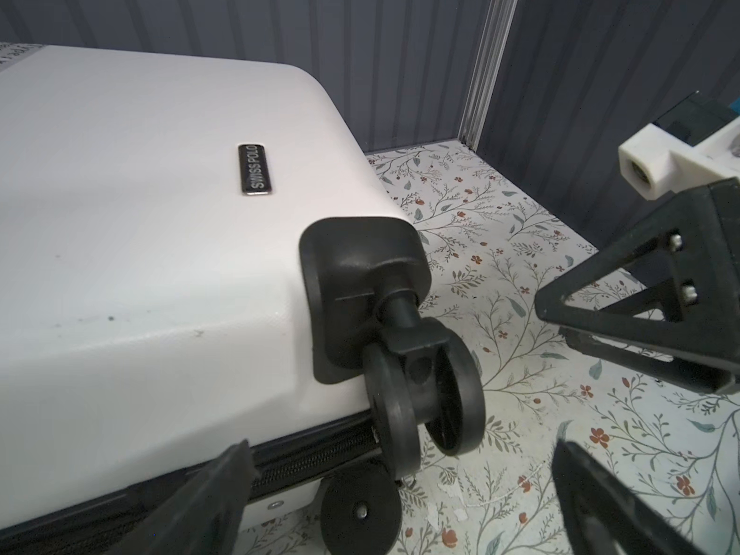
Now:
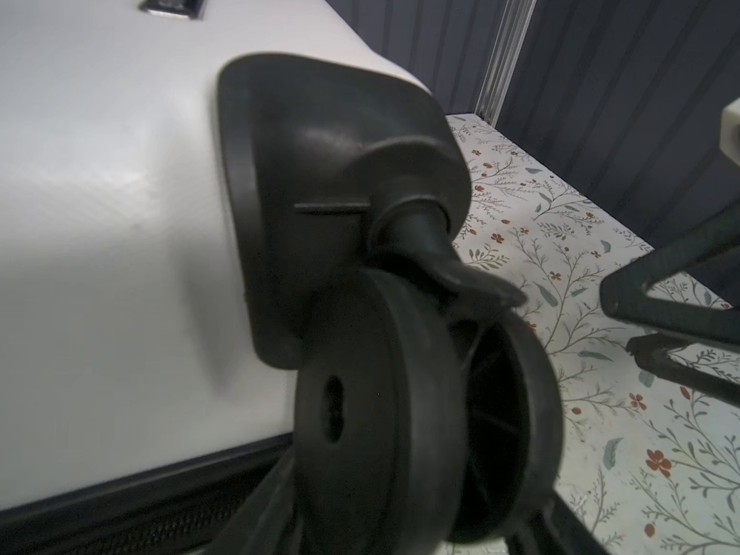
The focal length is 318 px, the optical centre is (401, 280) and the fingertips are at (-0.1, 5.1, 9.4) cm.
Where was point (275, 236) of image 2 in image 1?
[327, 314]
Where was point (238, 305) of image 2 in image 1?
[310, 353]
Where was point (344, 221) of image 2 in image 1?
[360, 299]
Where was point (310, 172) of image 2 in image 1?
[343, 281]
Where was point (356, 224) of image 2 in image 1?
[367, 301]
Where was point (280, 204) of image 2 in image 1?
[328, 300]
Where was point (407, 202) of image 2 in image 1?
[393, 293]
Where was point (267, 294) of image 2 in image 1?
[323, 345]
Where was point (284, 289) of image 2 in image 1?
[330, 341]
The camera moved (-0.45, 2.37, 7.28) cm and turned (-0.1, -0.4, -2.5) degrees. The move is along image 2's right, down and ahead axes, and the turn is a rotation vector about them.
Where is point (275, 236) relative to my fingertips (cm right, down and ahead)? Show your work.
In image 1: (327, 314)
Lens distortion: small, but non-square pixels can throw off triangulation
Depth by eye ~ 7.5 cm
Right of the camera = (x - centre x) * depth / focal length = (275 - 401) * 7.5 / 318 = -3.0 cm
Down from the camera = (y - centre y) * depth / focal length = (236 - 280) * 7.5 / 318 = -1.0 cm
From the fingertips = (right, down, depth) - fingertips = (-3.0, -1.0, 7.5) - (-0.1, 5.1, 9.4) = (-2.9, -6.1, -1.9) cm
Between the fingers? no
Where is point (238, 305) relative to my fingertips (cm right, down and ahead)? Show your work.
In image 1: (310, 353)
Lens distortion: small
Corrected for the turn = (310, 353) rotated by (0.1, 0.4, 2.5) degrees = (309, 348)
Shift in x = 309 - 238 = 71 px
Pixels from centre = 309 - 401 = -92 px
Depth = (focal length * move right - pixels from centre * move ahead) / shift = (318 * (-0.45) - (-92) * 7.28) / 71 = (-143.1 - (-669.76)) / 71 = 526.66 / 71 = 7.4 cm
Right of the camera = (x - centre x) * depth / focal length = (238 - 401) * 7.4 / 318 = -3.8 cm
Down from the camera = (y - centre y) * depth / focal length = (305 - 280) * 7.4 / 318 = 0.6 cm
From the fingertips = (right, down, depth) - fingertips = (-3.8, 0.6, 7.4) - (-0.1, 5.1, 9.4) = (-3.7, -4.5, -2.0) cm
Between the fingers? no
